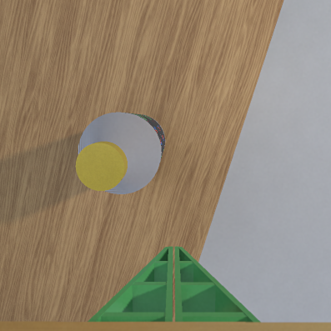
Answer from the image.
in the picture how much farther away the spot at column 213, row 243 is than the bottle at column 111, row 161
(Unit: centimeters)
~101.9 cm
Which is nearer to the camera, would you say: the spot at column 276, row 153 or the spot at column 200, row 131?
the spot at column 200, row 131
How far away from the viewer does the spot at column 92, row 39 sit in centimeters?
~38.1 cm
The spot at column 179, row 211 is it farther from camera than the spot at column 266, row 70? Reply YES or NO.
NO
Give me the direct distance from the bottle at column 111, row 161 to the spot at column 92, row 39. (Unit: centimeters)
~25.8 cm
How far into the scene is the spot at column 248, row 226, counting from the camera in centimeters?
~118.7 cm
